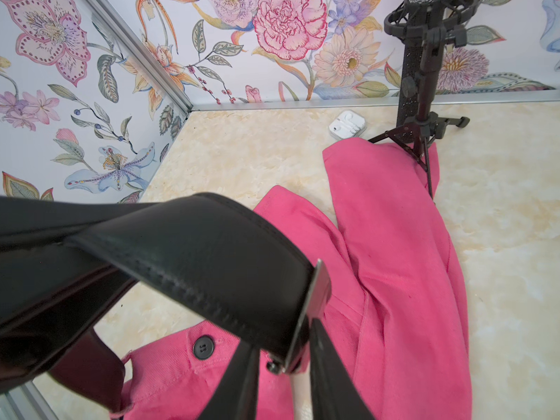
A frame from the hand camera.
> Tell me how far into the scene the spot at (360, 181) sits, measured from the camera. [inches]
Maybe 14.7in.
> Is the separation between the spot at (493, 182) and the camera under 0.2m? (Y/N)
N
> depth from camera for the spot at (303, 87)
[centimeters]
Depth: 53.9cm.
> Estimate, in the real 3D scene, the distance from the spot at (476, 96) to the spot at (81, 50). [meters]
0.833m or so.
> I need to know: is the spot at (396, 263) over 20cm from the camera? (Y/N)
Y
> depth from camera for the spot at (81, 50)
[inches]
Close to 21.3in.
